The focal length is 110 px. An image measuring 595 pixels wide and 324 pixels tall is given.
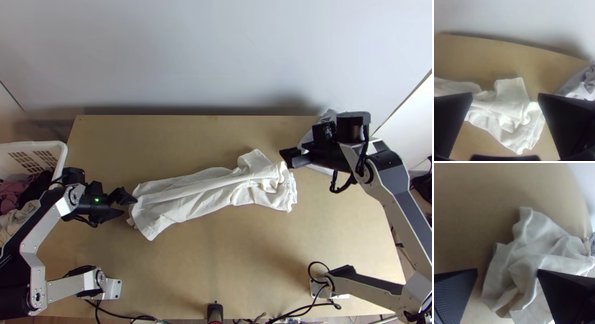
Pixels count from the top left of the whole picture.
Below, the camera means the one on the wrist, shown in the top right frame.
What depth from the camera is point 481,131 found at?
1.088ft

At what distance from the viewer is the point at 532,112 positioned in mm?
315

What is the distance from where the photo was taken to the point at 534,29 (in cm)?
52.5

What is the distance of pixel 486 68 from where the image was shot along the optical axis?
45.4 cm

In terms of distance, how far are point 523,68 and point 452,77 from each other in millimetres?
336

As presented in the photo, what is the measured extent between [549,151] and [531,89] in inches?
9.24

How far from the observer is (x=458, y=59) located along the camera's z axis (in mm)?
501

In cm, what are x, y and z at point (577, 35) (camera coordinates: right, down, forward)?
(33.7, -22.0, 44.4)

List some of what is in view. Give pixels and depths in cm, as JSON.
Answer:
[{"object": "crumpled cloth", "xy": [502, 112], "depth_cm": 31.2}]

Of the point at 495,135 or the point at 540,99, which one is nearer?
the point at 540,99

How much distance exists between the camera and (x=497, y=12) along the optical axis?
49.1cm

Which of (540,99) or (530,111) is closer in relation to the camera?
(540,99)

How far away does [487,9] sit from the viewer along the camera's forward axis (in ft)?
1.59

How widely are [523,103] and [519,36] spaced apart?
17.11 inches

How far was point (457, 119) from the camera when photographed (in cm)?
7.3

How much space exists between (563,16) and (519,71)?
1.094ft

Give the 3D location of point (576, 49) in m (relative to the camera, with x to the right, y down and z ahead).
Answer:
(0.366, -0.170, 0.522)

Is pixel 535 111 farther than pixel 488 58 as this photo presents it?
No
